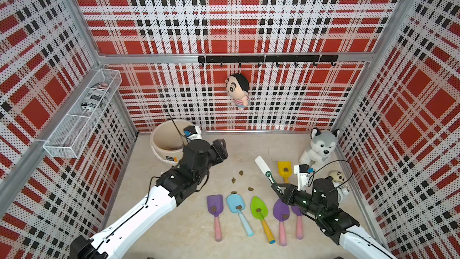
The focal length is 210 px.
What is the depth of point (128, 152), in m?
1.211
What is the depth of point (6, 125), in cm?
54.5
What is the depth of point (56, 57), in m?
0.714
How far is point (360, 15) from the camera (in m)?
0.806
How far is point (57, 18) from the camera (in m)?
0.716
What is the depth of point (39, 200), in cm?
63.7
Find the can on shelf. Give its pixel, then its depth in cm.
(89, 104), 76.3 cm
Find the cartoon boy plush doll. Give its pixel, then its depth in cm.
(237, 85), 92.0 cm
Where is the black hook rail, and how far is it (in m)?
(313, 58), 0.903 m
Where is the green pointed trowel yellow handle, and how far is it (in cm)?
(258, 207), 94.0 cm
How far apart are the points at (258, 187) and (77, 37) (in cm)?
96.9
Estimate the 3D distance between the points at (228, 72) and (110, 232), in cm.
82.2
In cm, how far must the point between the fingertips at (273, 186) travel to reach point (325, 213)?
21.5
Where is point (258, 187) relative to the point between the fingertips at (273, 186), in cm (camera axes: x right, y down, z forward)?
-2.1, 3.9, 21.5
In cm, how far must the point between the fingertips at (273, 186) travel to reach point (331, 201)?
22.7
